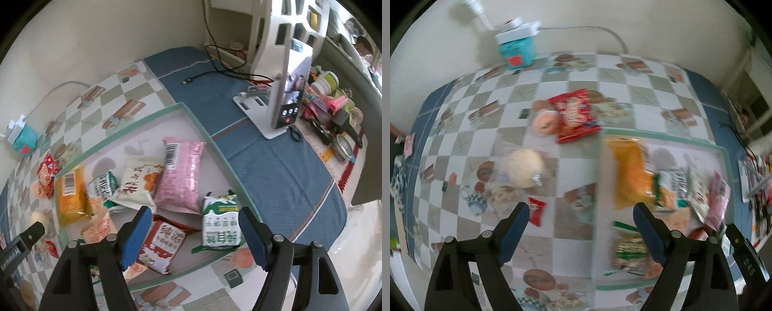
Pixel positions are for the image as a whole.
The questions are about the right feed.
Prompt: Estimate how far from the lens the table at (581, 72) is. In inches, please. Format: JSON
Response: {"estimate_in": 11.8}

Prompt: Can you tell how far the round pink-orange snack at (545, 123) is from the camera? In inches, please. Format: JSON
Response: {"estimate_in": 8.8}

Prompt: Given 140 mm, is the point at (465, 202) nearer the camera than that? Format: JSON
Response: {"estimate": false}

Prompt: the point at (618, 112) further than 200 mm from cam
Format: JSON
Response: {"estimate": true}

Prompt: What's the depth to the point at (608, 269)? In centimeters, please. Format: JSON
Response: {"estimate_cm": 16.9}

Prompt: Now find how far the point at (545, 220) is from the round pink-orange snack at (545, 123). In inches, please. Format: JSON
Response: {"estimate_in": 5.9}

